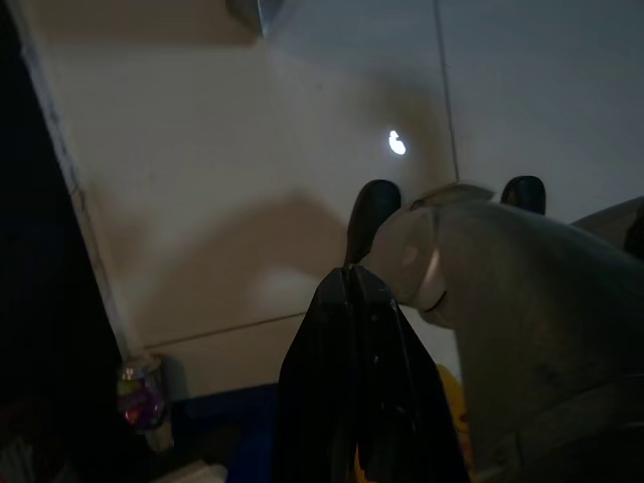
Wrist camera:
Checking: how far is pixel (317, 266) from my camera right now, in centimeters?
61.9
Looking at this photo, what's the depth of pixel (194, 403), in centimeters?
60.2
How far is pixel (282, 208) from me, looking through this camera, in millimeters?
595
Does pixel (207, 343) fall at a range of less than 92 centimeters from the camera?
yes
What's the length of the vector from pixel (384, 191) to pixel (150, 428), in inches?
18.0
